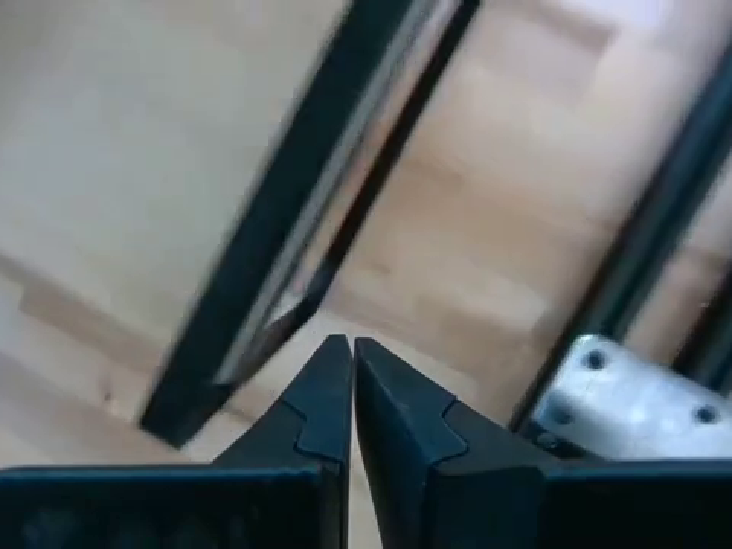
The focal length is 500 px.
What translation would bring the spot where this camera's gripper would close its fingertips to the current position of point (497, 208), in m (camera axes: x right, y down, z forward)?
(0.069, -0.053, 0.156)

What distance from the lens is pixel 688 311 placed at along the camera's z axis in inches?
10.46

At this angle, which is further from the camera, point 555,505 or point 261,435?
point 261,435

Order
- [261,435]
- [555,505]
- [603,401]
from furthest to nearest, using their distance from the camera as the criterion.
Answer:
[603,401]
[261,435]
[555,505]

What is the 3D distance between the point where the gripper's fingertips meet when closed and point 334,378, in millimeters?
29

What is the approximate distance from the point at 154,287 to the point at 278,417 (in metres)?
0.23

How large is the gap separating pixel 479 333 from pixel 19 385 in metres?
0.27

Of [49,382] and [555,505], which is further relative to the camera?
[49,382]

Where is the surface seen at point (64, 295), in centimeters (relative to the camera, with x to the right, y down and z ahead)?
(-17.8, 1.2, 27.5)

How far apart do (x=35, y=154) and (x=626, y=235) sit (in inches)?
12.87

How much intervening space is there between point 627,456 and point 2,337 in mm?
353

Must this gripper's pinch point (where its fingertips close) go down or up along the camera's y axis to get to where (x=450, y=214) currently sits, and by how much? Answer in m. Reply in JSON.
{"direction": "up", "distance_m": 0.050}

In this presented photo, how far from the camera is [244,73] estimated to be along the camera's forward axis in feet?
0.86

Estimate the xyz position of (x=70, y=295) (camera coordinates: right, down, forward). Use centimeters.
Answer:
(-17.4, 1.2, 27.5)

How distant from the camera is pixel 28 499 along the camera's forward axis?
0.03m

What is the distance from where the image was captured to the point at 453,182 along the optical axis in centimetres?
26.5

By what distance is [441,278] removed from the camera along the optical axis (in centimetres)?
26.9

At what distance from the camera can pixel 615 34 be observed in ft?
0.84

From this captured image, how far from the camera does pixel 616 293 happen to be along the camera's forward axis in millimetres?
257

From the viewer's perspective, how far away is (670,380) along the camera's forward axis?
0.830 feet

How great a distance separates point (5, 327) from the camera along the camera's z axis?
0.909ft

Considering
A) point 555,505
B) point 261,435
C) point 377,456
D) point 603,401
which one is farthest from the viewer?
point 603,401

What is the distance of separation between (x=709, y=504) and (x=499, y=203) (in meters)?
0.24

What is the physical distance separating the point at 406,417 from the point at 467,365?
207 mm

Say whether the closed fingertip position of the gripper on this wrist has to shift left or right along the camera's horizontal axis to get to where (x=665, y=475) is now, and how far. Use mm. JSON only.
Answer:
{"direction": "right", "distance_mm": 22}

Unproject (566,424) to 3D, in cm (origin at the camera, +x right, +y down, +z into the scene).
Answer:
(9.7, 7.3, 25.2)

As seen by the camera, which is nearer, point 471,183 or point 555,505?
point 555,505
